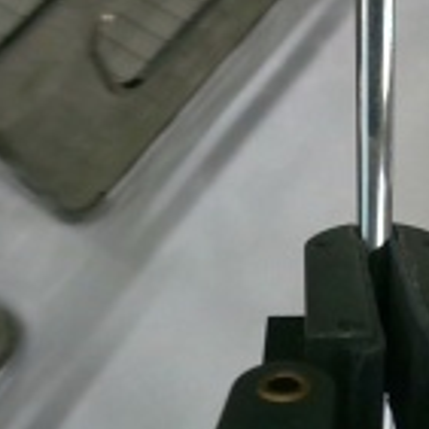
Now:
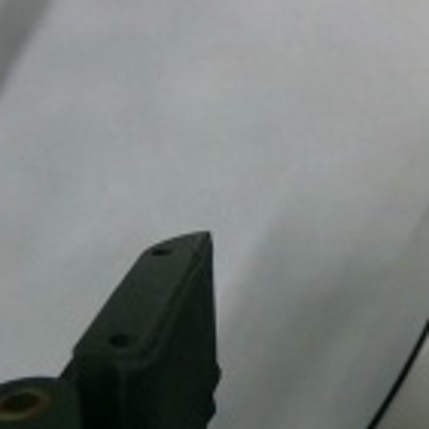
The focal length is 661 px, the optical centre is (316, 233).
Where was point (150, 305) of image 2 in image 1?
on the gripper
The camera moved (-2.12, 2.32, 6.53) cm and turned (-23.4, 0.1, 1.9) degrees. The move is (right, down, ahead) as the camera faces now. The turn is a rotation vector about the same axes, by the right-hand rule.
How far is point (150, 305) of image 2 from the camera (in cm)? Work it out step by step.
In image 1: it moves with the camera, so can't triangulate
Estimated depth: about 7.6 cm
